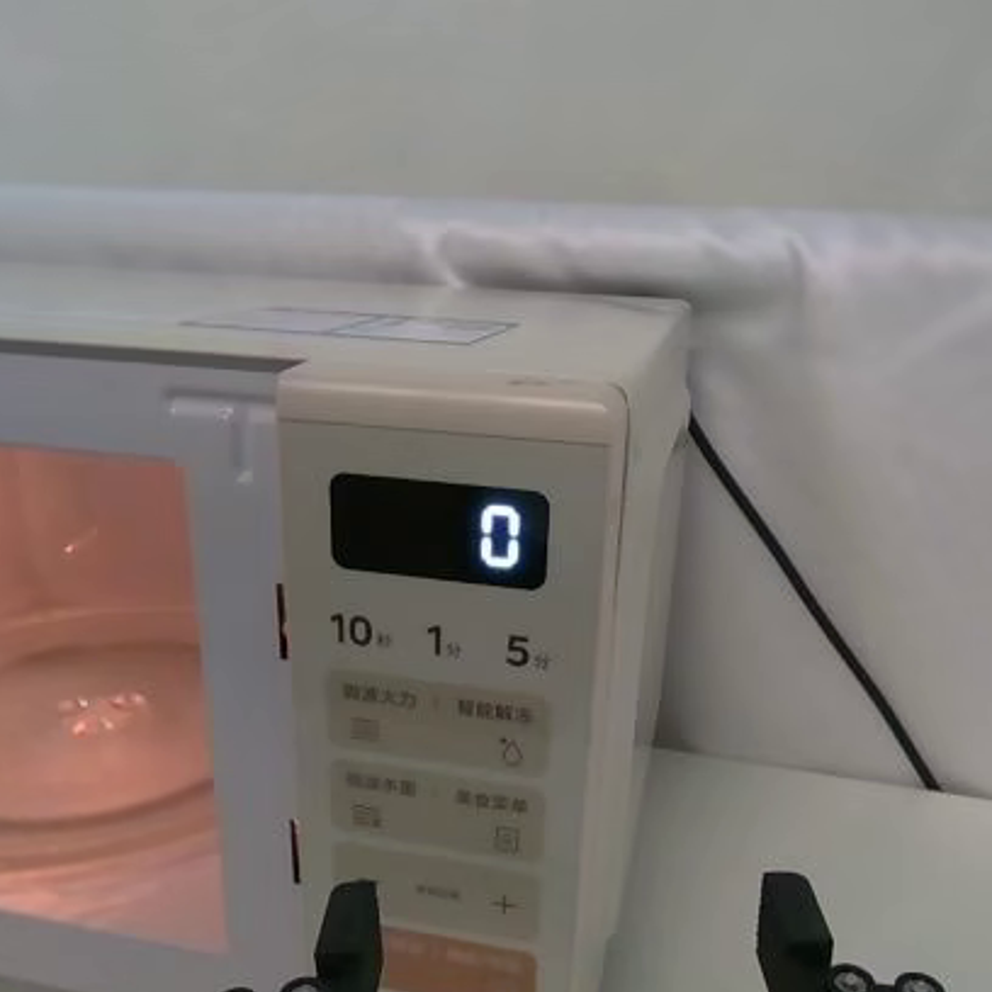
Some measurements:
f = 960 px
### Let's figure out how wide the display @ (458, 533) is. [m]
Something like 0.023 metres.

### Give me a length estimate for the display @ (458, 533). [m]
It comes to about 0.051 metres.

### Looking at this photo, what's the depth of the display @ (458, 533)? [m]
I'd say 0.221 metres.

